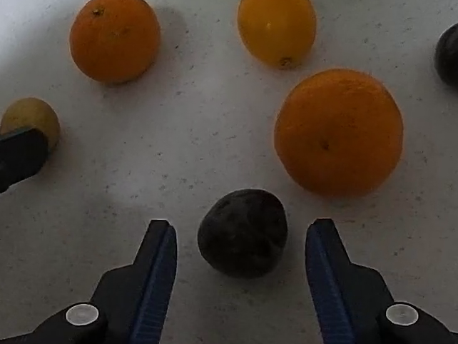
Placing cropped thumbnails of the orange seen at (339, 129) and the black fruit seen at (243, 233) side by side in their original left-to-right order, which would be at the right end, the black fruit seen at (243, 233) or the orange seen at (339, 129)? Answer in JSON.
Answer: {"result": "the orange"}
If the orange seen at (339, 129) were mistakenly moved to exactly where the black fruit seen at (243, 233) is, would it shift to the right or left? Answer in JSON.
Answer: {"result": "left"}
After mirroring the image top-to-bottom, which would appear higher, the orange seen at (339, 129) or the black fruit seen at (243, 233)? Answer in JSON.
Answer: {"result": "the black fruit"}
